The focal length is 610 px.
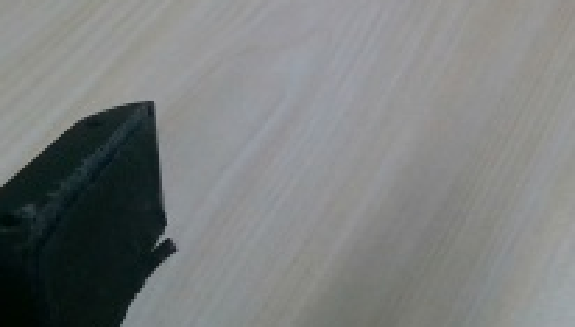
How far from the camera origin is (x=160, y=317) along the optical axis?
0.188 m

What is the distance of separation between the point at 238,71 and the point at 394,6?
0.214 ft

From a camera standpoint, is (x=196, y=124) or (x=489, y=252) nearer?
(x=489, y=252)

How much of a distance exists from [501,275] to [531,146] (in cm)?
4.7

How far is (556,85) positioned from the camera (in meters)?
0.210

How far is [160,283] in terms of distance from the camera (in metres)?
0.192

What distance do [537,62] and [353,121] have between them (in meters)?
0.073

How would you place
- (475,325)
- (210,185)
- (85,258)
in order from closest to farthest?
(85,258)
(475,325)
(210,185)

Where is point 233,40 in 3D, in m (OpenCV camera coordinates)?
(-0.020, -0.046, 0.226)

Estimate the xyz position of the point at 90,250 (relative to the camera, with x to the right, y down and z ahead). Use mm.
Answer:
(-23, 10, 77)

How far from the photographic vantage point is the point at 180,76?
0.726 ft

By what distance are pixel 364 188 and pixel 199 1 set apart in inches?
3.90

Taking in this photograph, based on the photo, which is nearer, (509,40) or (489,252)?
(489,252)

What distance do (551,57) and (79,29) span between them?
177mm

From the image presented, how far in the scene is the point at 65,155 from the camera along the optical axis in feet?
0.263

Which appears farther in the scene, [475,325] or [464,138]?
[464,138]

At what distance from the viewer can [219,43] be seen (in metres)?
0.226

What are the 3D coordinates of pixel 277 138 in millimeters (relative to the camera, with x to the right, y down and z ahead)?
(-3, -9, 209)

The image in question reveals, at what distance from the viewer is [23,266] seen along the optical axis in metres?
0.067

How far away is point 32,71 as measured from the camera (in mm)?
226

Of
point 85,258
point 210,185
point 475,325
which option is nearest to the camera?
point 85,258

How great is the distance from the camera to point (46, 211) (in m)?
0.069
